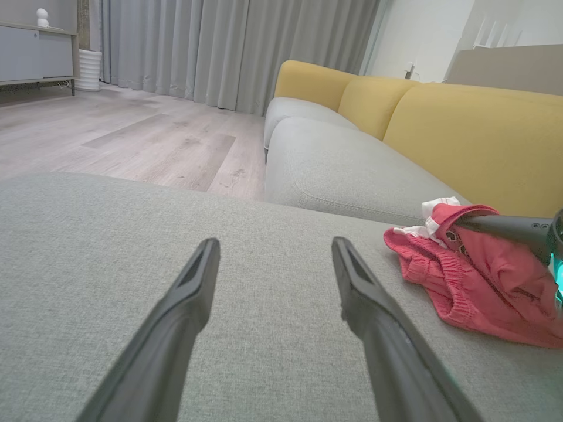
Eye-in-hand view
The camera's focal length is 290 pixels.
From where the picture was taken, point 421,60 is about 2.00 metres away.
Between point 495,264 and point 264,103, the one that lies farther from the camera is point 264,103.
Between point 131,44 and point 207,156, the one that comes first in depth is point 207,156.
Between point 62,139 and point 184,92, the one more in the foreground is point 62,139.
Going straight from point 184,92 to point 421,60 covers 2.55 metres.
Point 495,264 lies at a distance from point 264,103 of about 3.51 metres.
